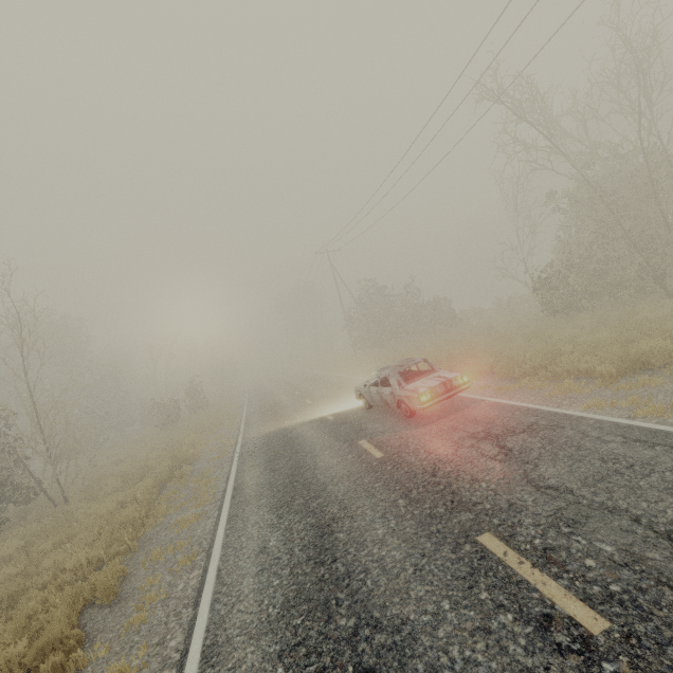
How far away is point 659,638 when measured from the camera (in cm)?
251

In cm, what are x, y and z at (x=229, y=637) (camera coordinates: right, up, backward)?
(-128, -360, -404)

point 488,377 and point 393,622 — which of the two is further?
point 488,377

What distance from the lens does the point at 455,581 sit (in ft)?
11.9

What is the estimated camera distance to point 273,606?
424cm

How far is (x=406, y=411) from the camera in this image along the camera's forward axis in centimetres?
942

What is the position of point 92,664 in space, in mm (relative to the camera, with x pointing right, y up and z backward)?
(-3349, -4510, -4658)

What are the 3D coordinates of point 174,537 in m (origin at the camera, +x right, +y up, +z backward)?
(-3.72, -4.62, -7.78)

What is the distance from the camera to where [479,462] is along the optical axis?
19.2 ft

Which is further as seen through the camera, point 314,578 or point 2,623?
point 2,623

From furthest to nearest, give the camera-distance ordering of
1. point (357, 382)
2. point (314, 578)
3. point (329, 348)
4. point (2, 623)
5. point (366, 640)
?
point (329, 348) > point (357, 382) > point (2, 623) > point (314, 578) > point (366, 640)

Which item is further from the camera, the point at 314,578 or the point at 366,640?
the point at 314,578

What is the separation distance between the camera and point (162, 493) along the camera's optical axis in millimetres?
11460

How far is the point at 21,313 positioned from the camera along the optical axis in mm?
29399

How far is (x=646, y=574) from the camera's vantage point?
301 centimetres

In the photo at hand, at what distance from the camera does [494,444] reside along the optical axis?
250 inches

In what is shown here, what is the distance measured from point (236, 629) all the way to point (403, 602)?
7.02 ft

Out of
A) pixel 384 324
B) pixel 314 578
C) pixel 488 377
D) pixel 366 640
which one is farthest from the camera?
pixel 384 324

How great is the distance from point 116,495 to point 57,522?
1769 millimetres

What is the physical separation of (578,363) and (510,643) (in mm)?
8206

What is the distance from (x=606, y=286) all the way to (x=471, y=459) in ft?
49.0

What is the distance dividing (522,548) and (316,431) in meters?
8.26
